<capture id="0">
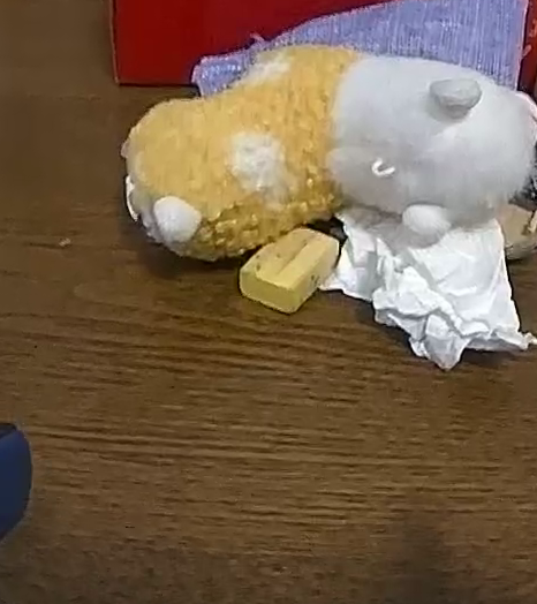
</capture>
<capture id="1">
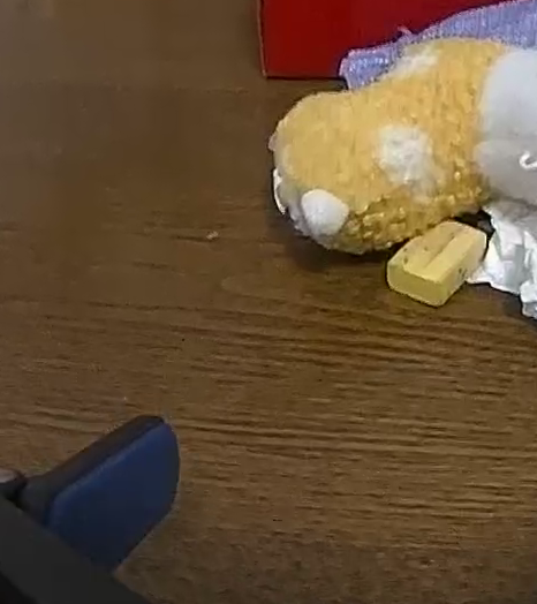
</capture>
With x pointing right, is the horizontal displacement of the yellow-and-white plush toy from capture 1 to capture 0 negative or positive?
negative
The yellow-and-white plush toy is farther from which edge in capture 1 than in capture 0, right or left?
left
